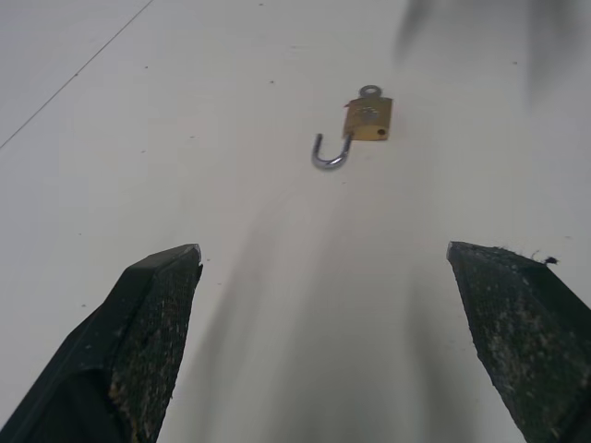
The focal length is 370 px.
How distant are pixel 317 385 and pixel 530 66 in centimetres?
19.4

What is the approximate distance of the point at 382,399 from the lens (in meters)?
0.125

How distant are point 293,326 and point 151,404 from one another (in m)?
0.083

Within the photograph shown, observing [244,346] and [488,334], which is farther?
[244,346]

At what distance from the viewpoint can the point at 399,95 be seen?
0.199 metres

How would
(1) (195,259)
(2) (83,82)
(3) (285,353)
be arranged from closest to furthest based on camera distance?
(1) (195,259)
(3) (285,353)
(2) (83,82)

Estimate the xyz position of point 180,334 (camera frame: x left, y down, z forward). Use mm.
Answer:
(27, 26, 86)

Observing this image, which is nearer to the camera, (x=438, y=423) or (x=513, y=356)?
(x=513, y=356)

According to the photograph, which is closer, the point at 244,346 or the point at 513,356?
the point at 513,356

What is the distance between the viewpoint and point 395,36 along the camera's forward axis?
0.225 m

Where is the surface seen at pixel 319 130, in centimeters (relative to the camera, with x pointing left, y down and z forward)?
(-1.3, -5.1, 19.9)

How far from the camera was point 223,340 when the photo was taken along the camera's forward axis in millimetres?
148

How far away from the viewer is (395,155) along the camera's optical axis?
0.180m

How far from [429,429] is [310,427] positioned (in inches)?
1.56

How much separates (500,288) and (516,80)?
6.30 inches

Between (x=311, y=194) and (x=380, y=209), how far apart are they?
34mm

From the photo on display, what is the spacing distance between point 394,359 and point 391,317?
0.050 ft

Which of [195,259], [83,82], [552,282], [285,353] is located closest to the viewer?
[552,282]

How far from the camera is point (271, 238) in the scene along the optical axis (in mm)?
170

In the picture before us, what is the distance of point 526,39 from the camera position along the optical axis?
0.202 metres

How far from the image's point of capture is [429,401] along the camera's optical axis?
12.0cm

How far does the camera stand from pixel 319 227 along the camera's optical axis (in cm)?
16.8

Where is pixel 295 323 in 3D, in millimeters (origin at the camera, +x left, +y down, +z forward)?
(0, 40, 147)
